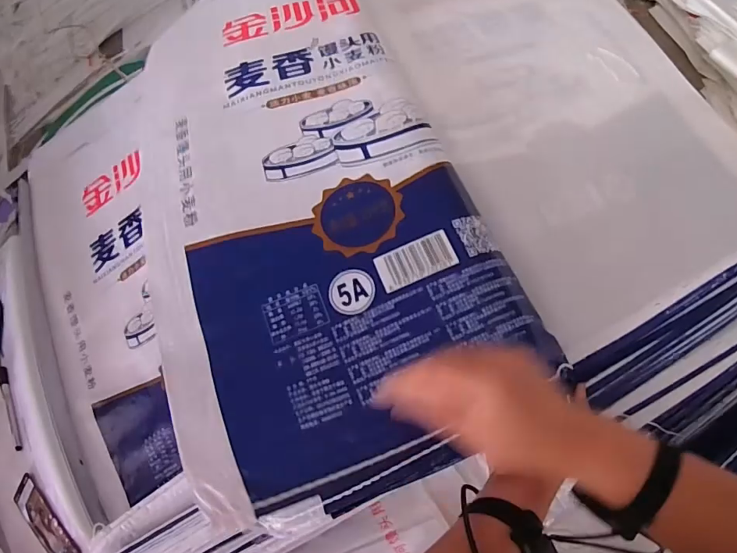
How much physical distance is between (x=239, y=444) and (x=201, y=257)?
20.5 cm

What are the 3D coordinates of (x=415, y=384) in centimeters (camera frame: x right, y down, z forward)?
(3.0, 7.3, 32.3)

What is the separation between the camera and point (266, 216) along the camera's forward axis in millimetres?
522

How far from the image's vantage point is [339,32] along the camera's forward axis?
653 millimetres

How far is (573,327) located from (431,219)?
0.189 m

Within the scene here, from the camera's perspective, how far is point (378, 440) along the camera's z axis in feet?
1.344

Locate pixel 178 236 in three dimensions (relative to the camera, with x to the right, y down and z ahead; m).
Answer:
(-0.220, -0.043, 0.516)

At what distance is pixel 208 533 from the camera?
0.494 m

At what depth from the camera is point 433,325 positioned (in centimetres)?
45.0

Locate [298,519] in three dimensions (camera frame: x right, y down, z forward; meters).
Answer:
(-0.086, 0.234, 0.437)

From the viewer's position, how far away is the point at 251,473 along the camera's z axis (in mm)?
390

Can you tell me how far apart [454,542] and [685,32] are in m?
1.003

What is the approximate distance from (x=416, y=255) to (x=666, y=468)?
1.001ft

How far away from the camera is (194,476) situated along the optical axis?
38.8cm

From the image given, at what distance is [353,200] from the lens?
524mm

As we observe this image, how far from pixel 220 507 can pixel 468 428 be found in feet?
0.762

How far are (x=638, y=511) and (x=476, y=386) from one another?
0.170 meters

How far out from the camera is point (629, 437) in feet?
0.913
